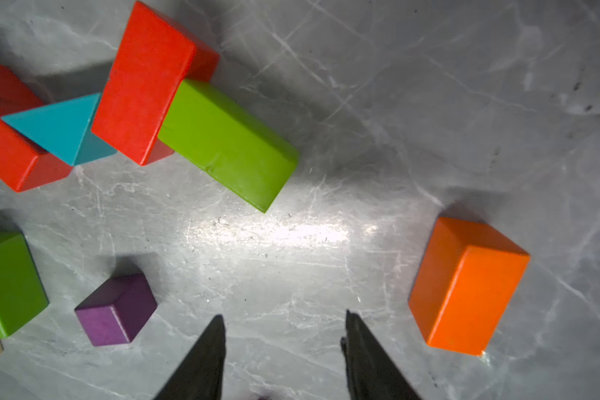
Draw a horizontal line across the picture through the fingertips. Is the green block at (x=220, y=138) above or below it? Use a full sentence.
In the picture, the green block at (x=220, y=138) is above the fingertips.
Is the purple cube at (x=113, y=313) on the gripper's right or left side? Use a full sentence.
In the photo, the purple cube at (x=113, y=313) is found to the left of the gripper.
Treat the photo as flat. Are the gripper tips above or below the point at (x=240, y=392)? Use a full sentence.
In the photo, the gripper tips are above the point at (x=240, y=392).
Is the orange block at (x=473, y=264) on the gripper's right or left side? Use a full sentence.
In the photo, the orange block at (x=473, y=264) is found to the right of the gripper.
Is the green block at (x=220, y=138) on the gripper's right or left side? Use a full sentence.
In the photo, the green block at (x=220, y=138) is found to the left of the gripper.
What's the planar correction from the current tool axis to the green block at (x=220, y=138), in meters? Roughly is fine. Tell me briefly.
You'd move 0.03 meters left and 0.06 meters up.
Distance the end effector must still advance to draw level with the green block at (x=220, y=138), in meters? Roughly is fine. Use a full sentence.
The approach depth from the fingertips to the green block at (x=220, y=138) is about 0.05 meters.
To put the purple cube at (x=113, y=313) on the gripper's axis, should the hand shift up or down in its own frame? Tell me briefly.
It's down in the gripper's frame.
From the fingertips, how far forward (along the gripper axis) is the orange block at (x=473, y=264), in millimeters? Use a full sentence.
Only counting the approach direction, the orange block at (x=473, y=264) is forward of the fingertip plane by 27 millimeters.
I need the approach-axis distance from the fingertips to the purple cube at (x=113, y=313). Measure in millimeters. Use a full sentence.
To be level with the purple cube at (x=113, y=313), the gripper must still advance 41 millimeters.
